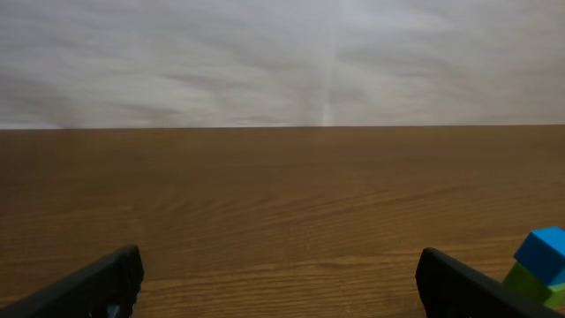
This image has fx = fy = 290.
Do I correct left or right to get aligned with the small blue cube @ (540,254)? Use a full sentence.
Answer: The small blue cube @ (540,254) is positioned to the gripper's right.
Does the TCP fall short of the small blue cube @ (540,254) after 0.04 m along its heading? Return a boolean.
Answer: True
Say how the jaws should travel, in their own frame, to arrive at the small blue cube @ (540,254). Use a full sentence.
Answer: Measured from the fingertips in the gripper frame, the small blue cube @ (540,254) lies 0.191 m right, 0.083 m down and 0.100 m forward.
